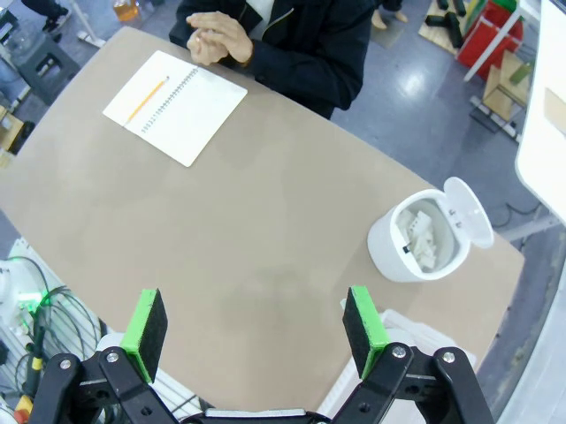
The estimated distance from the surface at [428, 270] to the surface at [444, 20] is 211.4 cm.
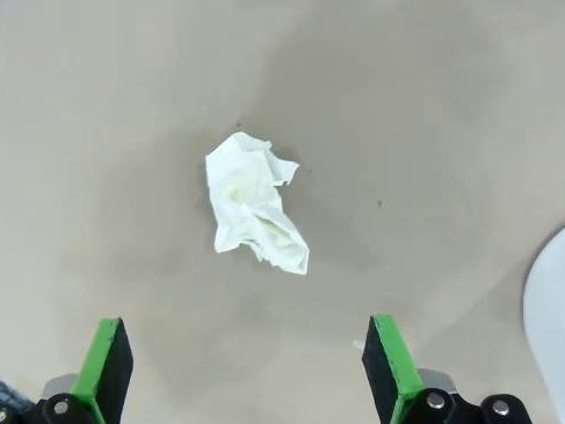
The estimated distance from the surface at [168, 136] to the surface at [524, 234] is 21.7 cm.
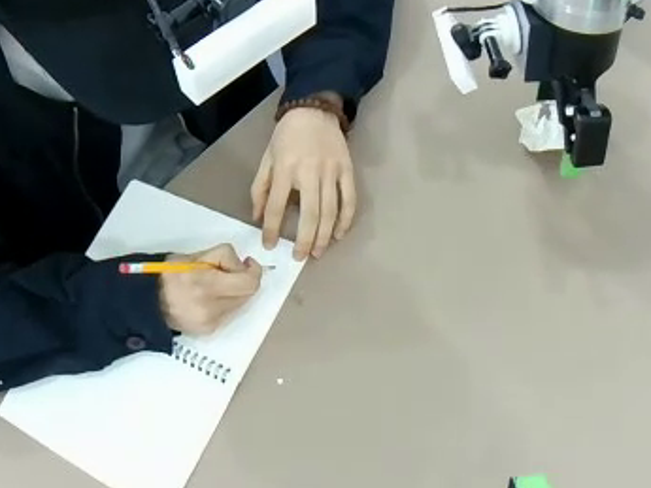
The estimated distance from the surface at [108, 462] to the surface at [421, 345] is 30.2 cm.
